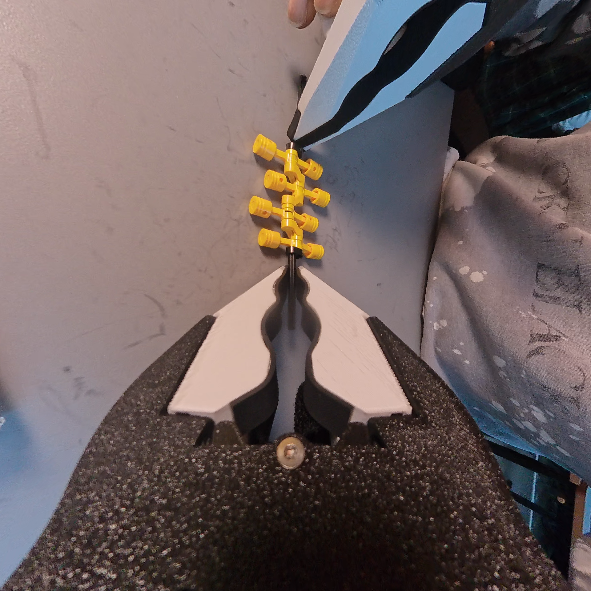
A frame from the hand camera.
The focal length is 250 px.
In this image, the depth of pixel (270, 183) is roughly 13.8 cm.
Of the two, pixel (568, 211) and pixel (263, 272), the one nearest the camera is pixel (263, 272).
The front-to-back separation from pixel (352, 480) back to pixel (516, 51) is 22.9 cm.
